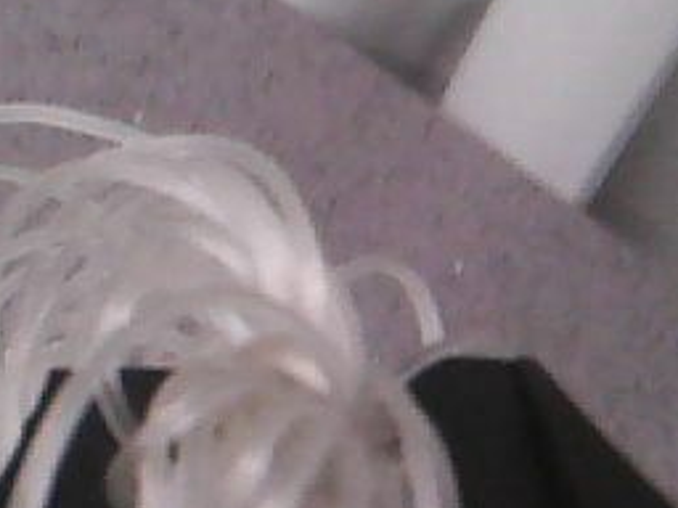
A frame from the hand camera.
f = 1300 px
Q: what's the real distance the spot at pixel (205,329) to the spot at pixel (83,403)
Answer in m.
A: roughly 0.02 m
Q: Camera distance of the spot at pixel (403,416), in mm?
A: The spot at pixel (403,416) sits about 102 mm away.
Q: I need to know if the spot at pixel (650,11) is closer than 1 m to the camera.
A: Yes.
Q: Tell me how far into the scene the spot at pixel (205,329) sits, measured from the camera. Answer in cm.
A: Estimated at 12 cm.
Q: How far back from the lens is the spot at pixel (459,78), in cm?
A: Its depth is about 57 cm.
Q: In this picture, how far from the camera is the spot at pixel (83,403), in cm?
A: Approximately 10 cm.
